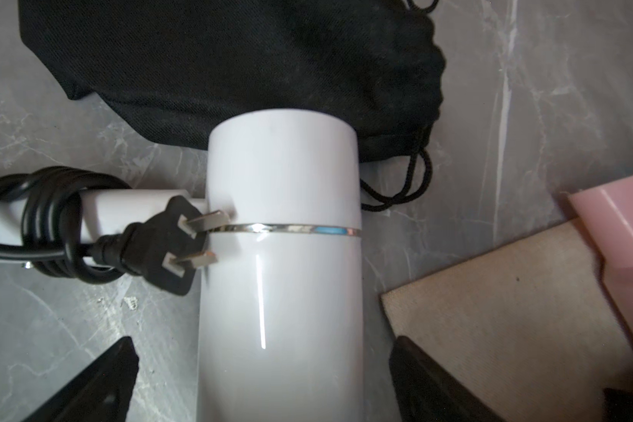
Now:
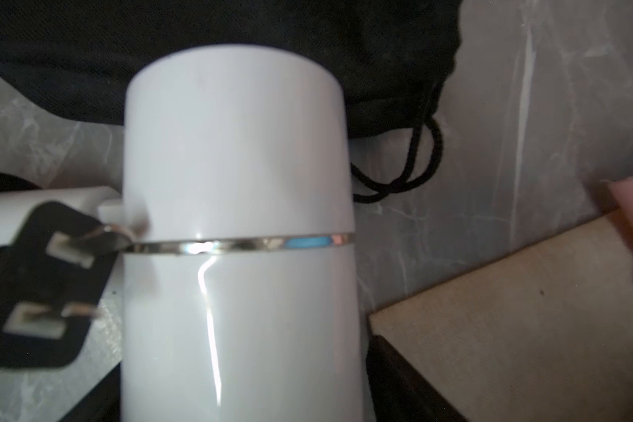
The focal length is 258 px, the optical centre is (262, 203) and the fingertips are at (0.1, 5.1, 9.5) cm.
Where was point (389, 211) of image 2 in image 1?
[396, 214]
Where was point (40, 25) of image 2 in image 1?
[146, 78]
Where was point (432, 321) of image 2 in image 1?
[430, 299]
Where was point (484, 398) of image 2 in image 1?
[472, 360]
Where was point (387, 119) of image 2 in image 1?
[390, 149]
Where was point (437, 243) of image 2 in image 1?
[434, 240]
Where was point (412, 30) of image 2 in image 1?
[408, 90]
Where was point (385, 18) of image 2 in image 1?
[390, 81]
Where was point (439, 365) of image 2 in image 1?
[436, 332]
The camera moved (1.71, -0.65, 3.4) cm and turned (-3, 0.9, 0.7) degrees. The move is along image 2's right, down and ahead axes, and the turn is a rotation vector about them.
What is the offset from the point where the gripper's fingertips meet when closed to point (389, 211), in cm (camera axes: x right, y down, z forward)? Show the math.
In image 1: (396, 214)
Lens distortion: small
With the camera's turn undone = (396, 214) rotated by (3, -0.9, -0.7) degrees = (391, 199)
Disparity in y = 199 - 211 = -12 px
Pixels from centre = 199 - 203 = -4 px
Depth = (focal length × move down - pixels from centre × move ahead) / disparity = (258 × (-0.65) - (-4) × 3.4) / (-12) = (-167.7 - (-13.6)) / (-12) = -154.1 / (-12) = 12.8 cm
Right of the camera = (x - centre x) × depth / focal length = (389 - 262) × 12.8 / 258 = 6.3 cm
Down from the camera = (y - centre y) × depth / focal length = (211 - 203) × 12.8 / 258 = 0.4 cm
From the fingertips = (right, down, depth) - fingertips = (6.3, 0.4, 12.8) - (0.1, 5.1, 9.5) = (6.2, -4.7, 3.3) cm
Between the fingers? no
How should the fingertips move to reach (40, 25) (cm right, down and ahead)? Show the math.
In image 1: (146, 78)
Lens distortion: small
With the camera's turn undone = (146, 78) rotated by (3, -0.9, -0.7) degrees = (136, 61)
Disparity in x = 136 - 40 = 96 px
Pixels from centre = 136 - 262 = -126 px
Depth = (focal length × move right - pixels from centre × move ahead) / disparity = (258 × 1.71 - (-126) × 3.4) / 96 = (441.18 - (-428.4)) / 96 = 869.58 / 96 = 9.1 cm
Right of the camera ≈ -7.8 cm
Down from the camera ≈ -5.8 cm
From the fingertips = (right, down, depth) - fingertips = (-7.8, -5.8, 9.1) - (0.1, 5.1, 9.5) = (-7.9, -10.9, -0.4) cm
Between the fingers? no
